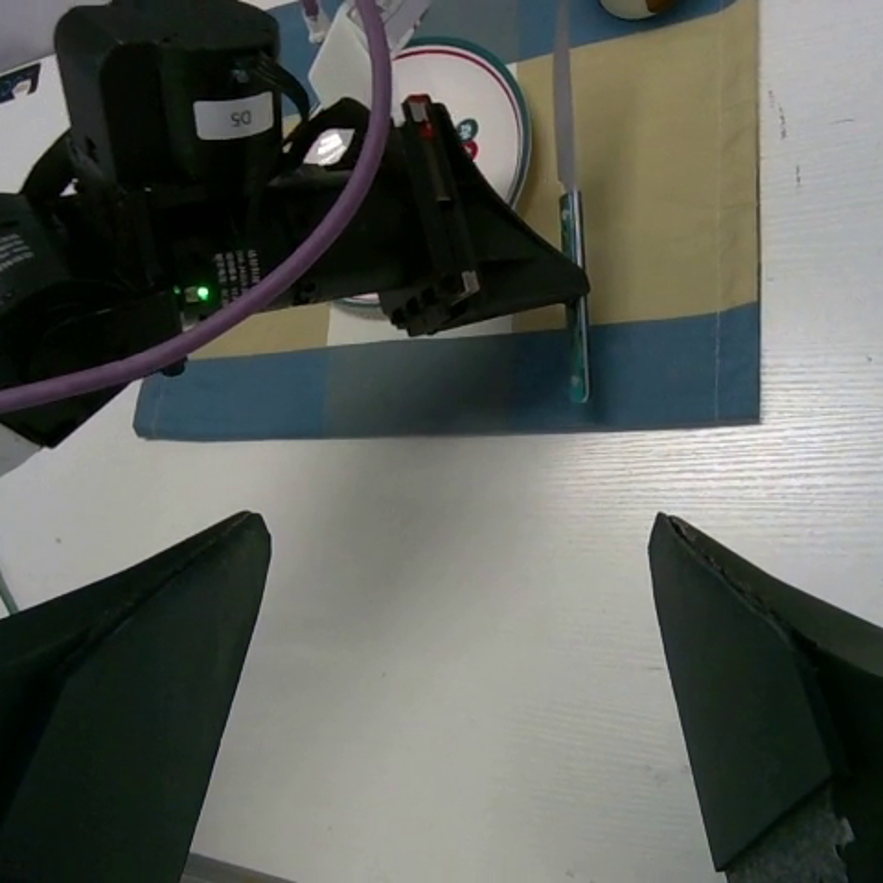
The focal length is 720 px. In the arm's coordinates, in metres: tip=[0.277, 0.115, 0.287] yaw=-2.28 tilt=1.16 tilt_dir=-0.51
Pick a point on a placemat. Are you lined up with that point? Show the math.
Placemat: at (665, 87)
Where the gripper would land if it went straight down: (686, 587)
Offset right in the picture ≈ 0.005 m (as if seen from straight overhead; perspective puts the point's pixel left of the landing spot)
Offset up in the picture ≈ 0.304 m
Picture right, in the arm's axes = (cos(yaw), sin(yaw)) = (cos(-2.28), sin(-2.28)) = (-0.651, -0.759)
Picture up, in the arm's axes = (-sin(yaw), cos(yaw)) = (0.759, -0.651)
Move = offset right × picture right + offset up × picture up = 0.005 × (-0.651, -0.759) + 0.304 × (0.759, -0.651) = (0.227, -0.202) m
Target = tip + move = (0.277, 0.115) + (0.227, -0.202) = (0.504, -0.087) m
Distance to move = √(0.227² + (-0.202)²) = 0.304 m
Lined up (within 0.02 m)? 0.304 ≥ 0.02, so no
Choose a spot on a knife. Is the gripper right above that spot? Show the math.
Knife: at (563, 78)
Where the gripper would land if it went straight down: (686, 587)
Offset right in the picture ≈ -0.058 m
Offset up in the picture ≈ 0.329 m
Picture right, in the arm's axes = (cos(yaw), sin(yaw)) = (cos(-2.28), sin(-2.28)) = (-0.651, -0.759)
Picture up, in the arm's axes = (-sin(yaw), cos(yaw)) = (0.759, -0.651)
Move = offset right × picture right + offset up × picture up = -0.058 × (-0.651, -0.759) + 0.329 × (0.759, -0.651) = (0.287, -0.170) m
Target = tip + move = (0.277, 0.115) + (0.287, -0.170) = (0.564, -0.055) m
Distance to move = √(0.287² + (-0.170)²) = 0.334 m
Lined up (within 0.02 m)? 0.334 ≥ 0.02, so no
